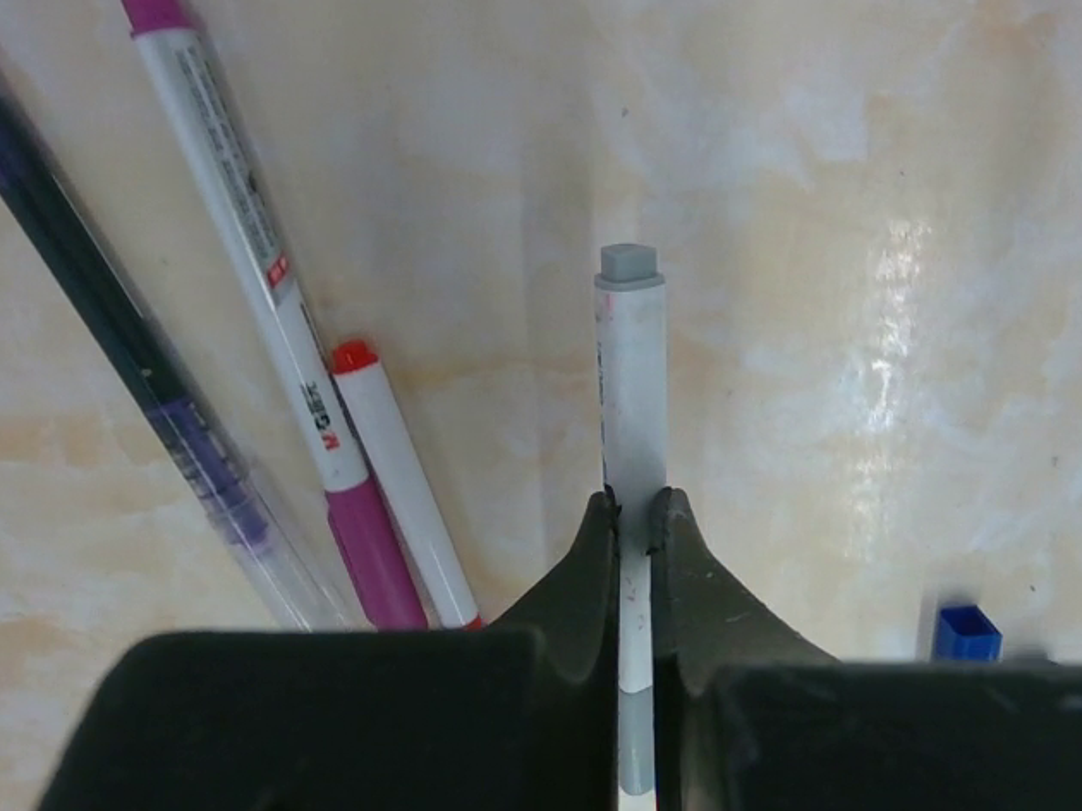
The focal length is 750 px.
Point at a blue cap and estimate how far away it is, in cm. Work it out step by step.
Location: (967, 636)
Opposite edges: (935, 633), (1000, 633)
Size in pixels = 1000 - 935 = 65 px
Physical size: about 1.6 cm
Depth = focal length * physical size / size in pixels = 750 * 1.6 / 65 = 18.5 cm
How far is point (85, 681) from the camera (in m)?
0.18
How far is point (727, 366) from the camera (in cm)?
17.1
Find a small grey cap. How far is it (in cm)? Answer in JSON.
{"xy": [629, 258], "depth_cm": 13.1}
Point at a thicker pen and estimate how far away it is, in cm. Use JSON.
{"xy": [169, 43], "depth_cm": 13.0}
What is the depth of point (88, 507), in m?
0.17
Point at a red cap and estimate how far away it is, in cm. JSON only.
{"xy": [356, 356], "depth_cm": 15.7}
